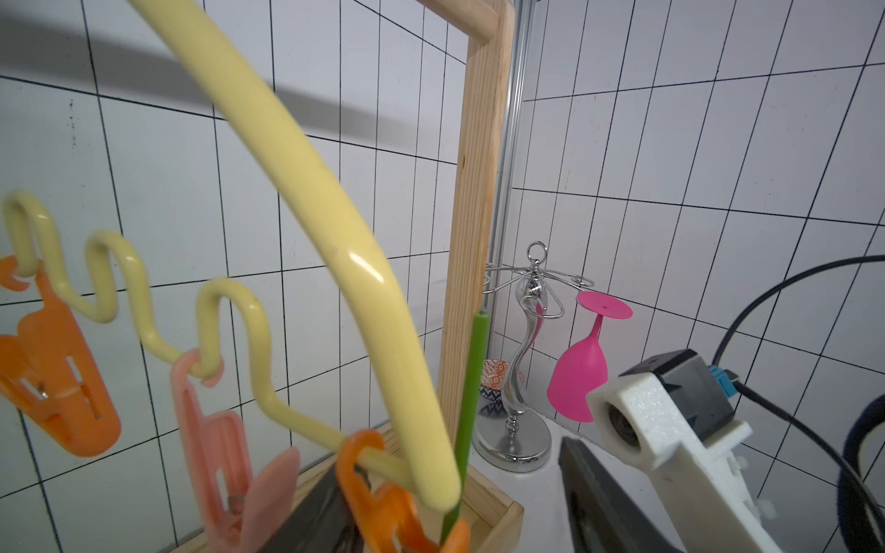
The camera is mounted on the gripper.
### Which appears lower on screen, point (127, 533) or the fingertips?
In the picture, point (127, 533) appears lower than the fingertips.

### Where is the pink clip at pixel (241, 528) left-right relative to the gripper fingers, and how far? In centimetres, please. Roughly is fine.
Estimate: 7 centimetres left.

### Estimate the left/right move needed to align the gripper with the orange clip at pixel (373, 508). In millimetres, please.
17 millimetres left.

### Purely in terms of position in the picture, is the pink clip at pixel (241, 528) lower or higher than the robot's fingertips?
In the picture, the pink clip at pixel (241, 528) appears lower than the robot's fingertips.

